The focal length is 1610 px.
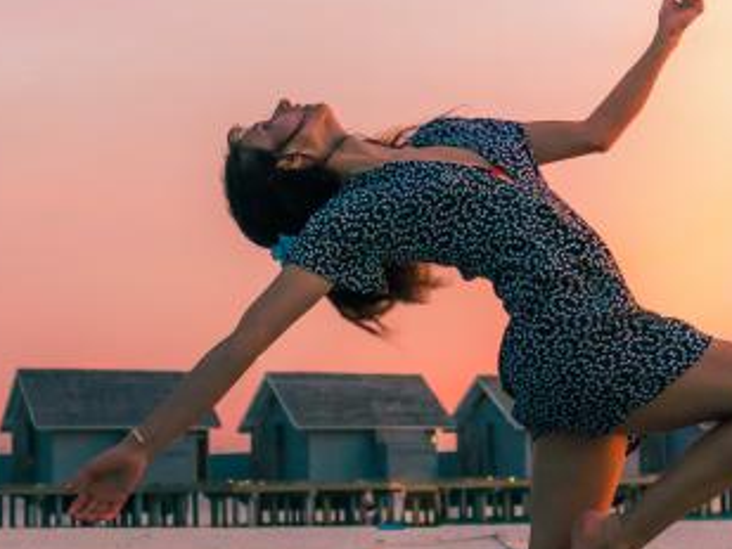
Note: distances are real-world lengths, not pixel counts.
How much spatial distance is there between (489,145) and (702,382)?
682 millimetres

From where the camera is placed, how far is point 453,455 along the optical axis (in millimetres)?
50550

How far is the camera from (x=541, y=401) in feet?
8.83

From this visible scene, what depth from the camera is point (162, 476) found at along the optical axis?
43842mm

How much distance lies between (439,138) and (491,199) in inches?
13.8

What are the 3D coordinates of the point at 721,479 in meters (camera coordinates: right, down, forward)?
(0.59, 0.34, 2.64)

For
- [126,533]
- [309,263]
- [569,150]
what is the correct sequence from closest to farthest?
1. [309,263]
2. [569,150]
3. [126,533]

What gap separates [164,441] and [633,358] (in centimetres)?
76

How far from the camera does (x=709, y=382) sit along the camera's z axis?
2560 millimetres

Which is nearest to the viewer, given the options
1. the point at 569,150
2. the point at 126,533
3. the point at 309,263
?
the point at 309,263

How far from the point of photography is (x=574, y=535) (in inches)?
107

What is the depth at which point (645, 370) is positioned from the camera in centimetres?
259

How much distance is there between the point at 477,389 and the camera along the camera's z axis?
47.5 metres

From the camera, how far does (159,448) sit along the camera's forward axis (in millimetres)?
2561

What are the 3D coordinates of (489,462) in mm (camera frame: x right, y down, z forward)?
(3673, 5626, 48031)

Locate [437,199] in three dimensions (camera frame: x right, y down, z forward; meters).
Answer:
(0.12, -0.13, 2.73)

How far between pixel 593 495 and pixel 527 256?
1.48ft

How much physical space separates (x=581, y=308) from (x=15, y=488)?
4226 cm

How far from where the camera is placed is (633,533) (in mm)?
2643

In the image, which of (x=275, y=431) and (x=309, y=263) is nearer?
(x=309, y=263)

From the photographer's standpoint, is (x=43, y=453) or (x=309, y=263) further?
(x=43, y=453)

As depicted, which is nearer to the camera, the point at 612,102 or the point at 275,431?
the point at 612,102

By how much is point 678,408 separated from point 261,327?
0.69 meters
